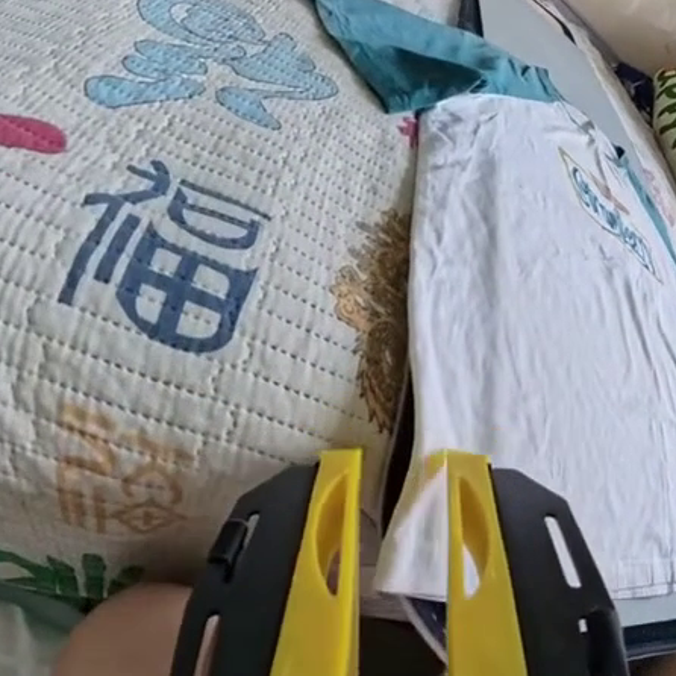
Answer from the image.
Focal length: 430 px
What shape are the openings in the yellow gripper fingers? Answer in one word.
Oval

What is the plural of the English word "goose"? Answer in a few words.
Geese

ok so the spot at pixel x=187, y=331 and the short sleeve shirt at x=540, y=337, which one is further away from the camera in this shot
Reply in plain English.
The short sleeve shirt at x=540, y=337 lies farther out.

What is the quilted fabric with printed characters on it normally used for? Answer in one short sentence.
It is normally used to cover a bed.

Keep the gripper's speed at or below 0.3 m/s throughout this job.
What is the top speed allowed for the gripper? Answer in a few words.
0.3 m/s

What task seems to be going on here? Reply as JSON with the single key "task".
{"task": "folding or arranging a shirt"}

